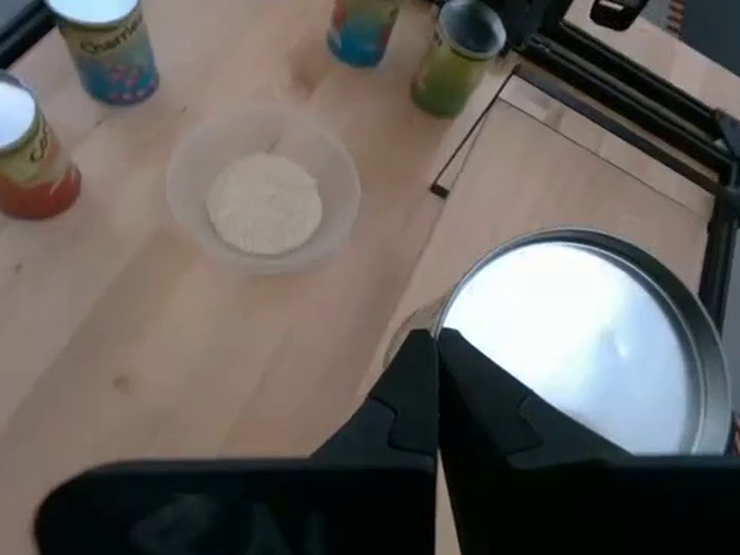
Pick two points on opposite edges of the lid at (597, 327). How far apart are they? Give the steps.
Real size ≈ 8.2 cm
Endpoints: (495, 253), (728, 423)
Size in the image = √((728 - 495)² + (423 - 253)²) = 288 px
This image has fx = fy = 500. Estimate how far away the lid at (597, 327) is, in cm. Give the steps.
Distance = focal length × real size / size in the image = 500 × 8.2 / 288 = 14.2 cm
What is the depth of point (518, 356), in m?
0.131
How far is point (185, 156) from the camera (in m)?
0.412
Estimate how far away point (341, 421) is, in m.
0.414
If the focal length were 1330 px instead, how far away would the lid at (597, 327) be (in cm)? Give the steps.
Distance = focal length × real size / size in the image = 1330 × 8.2 / 288 = 37.9 cm
